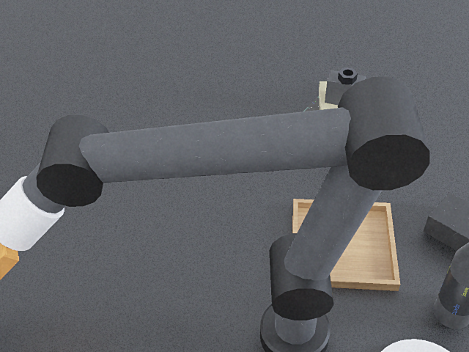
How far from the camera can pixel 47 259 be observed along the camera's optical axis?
1071mm

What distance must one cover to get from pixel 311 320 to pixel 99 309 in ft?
1.16

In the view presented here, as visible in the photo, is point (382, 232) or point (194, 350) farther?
point (382, 232)

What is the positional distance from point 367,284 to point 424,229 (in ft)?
0.55

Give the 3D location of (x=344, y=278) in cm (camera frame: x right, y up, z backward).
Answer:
(18.1, -16.8, -101.1)

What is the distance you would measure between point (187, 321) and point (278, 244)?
242 millimetres

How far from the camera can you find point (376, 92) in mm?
625

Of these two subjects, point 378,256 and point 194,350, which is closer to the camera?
point 194,350

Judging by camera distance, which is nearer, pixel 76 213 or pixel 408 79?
pixel 76 213

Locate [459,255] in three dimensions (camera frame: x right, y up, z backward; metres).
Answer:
(0.321, -0.114, -0.879)

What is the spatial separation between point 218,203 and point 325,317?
0.32 m

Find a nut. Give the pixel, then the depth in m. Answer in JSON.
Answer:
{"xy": [347, 75], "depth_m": 1.217}

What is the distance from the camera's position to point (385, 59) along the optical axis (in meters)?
1.44

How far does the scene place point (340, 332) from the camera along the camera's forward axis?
966 millimetres

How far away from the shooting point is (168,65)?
144.1cm

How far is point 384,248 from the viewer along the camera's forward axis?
1070mm

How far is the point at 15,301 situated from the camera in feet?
3.33

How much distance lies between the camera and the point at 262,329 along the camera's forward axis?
0.93 metres
